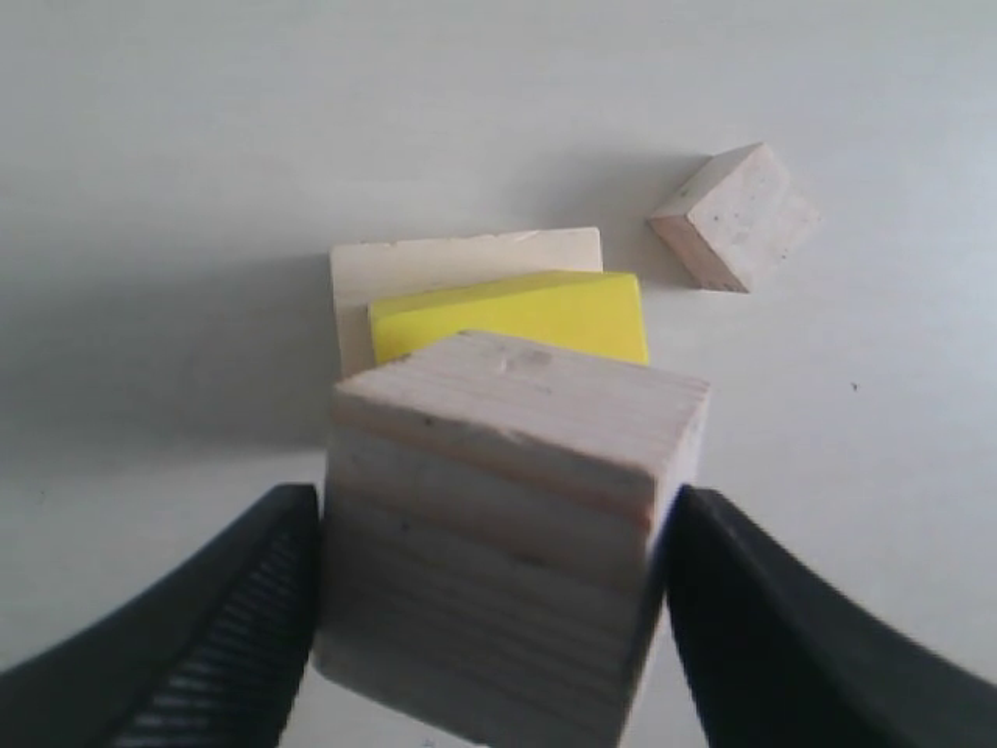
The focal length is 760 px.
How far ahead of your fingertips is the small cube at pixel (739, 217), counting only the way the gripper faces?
6.8 inches
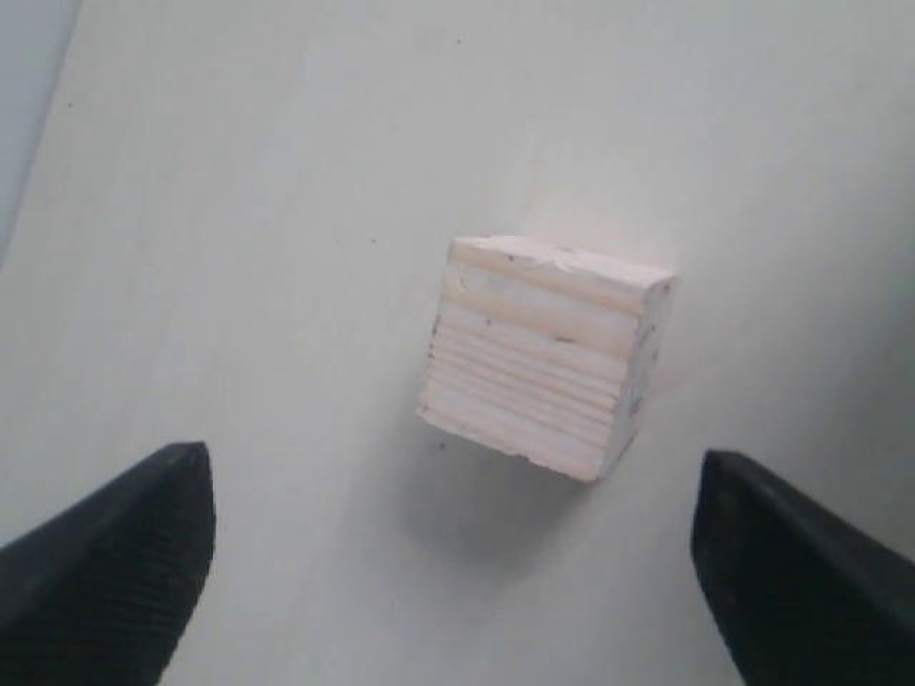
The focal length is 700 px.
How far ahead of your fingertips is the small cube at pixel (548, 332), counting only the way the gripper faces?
2.0 inches
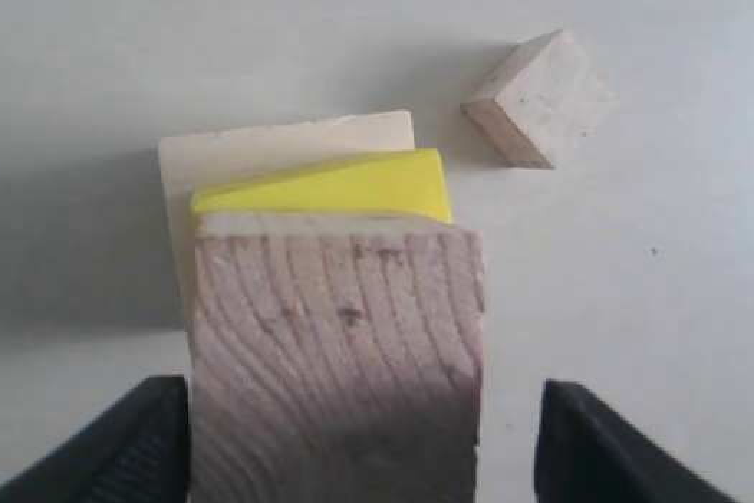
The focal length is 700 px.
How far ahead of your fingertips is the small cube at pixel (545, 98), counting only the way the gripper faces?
7.0 inches
